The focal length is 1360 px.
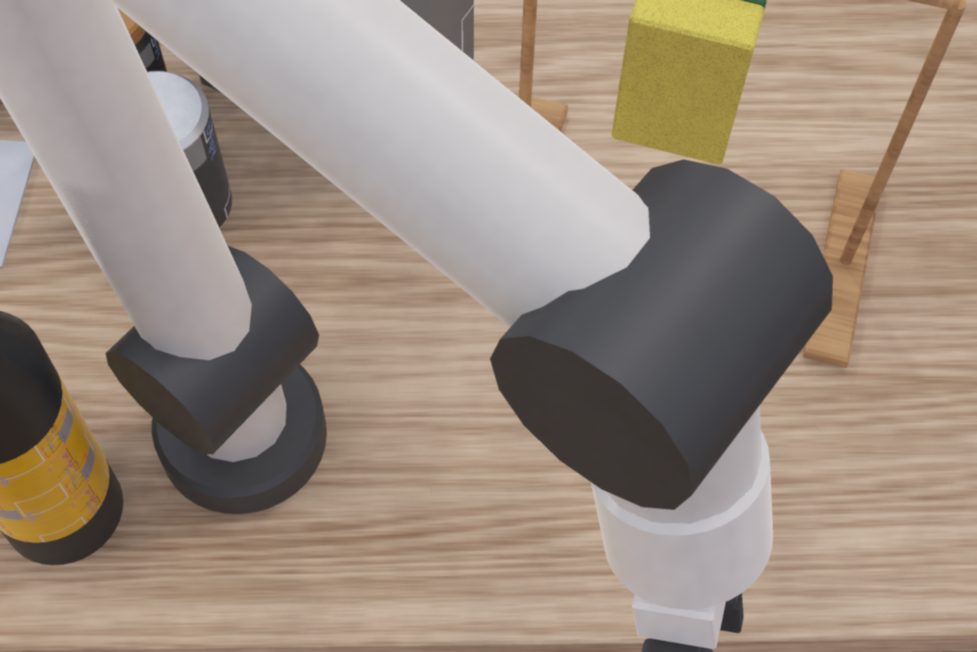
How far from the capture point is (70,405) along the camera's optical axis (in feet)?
2.48

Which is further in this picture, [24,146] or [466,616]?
[24,146]

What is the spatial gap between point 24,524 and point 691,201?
1.641 ft

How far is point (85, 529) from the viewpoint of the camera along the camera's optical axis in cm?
82.5

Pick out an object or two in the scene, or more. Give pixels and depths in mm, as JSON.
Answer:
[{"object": "sponge", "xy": [685, 74], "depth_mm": 783}]

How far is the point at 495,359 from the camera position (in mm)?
466

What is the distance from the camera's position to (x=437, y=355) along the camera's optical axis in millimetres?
927

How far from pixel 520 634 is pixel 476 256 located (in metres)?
0.44

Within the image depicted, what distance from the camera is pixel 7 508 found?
0.77 meters

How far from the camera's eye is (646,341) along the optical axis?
426 mm

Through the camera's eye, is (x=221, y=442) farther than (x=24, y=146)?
No

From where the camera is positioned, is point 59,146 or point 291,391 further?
point 291,391

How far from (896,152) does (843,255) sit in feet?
0.40

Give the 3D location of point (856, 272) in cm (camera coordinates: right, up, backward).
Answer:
(25.8, 3.7, -95.0)

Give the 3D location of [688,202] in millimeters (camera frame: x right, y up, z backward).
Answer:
(67, 41, -454)

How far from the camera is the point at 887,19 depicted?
108.4 centimetres

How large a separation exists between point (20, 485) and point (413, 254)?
331 millimetres

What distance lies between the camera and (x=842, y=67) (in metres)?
1.06
